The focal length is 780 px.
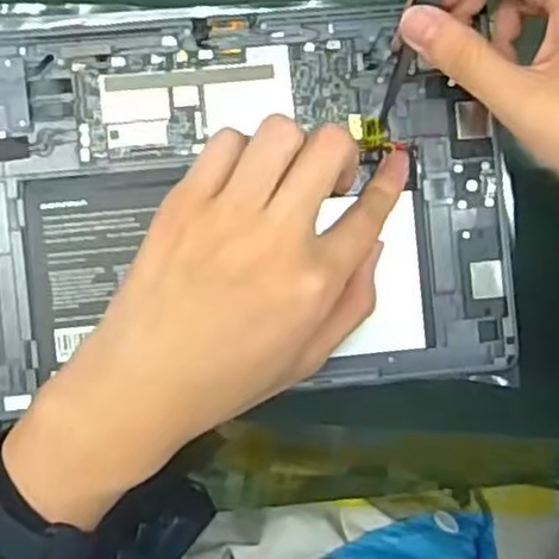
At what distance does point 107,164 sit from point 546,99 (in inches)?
7.29

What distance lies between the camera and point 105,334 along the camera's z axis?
0.295 m

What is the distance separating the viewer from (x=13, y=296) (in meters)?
0.346

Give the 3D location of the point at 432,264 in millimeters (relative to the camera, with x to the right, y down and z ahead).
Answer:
(69, -7, 347)

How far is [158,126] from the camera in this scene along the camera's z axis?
1.121ft

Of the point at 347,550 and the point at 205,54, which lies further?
the point at 347,550

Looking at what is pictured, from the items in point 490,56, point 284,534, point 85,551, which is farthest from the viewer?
point 284,534

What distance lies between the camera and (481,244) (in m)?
0.346

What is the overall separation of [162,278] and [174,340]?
0.023 m

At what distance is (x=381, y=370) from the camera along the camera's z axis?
348mm

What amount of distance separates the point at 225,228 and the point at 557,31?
0.141 meters

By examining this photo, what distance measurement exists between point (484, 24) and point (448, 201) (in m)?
0.081

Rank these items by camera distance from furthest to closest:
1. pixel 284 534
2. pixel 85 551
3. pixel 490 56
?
pixel 284 534
pixel 85 551
pixel 490 56

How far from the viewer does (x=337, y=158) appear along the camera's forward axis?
0.286 m

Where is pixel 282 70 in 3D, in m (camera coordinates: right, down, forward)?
(0.001, -0.093, 0.342)

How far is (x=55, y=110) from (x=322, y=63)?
0.119 meters

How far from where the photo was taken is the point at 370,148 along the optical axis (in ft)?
1.126

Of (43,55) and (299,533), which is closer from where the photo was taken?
(43,55)

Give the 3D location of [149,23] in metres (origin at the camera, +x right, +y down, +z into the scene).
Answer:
(-0.057, -0.113, 0.342)

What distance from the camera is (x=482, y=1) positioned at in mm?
322

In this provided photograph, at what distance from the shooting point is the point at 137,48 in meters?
0.341

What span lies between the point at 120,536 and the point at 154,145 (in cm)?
16.7

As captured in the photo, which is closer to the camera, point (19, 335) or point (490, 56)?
point (490, 56)
